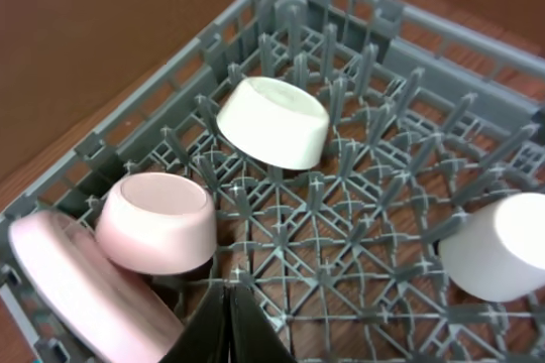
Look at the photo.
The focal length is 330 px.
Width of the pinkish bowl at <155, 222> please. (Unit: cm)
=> around 11 cm
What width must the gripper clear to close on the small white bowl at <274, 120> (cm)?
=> around 10 cm
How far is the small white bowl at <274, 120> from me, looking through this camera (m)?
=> around 0.30 m
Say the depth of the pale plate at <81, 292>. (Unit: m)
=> around 0.19 m
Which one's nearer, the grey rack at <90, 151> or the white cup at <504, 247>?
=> the white cup
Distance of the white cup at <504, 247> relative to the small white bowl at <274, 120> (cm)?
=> around 20 cm
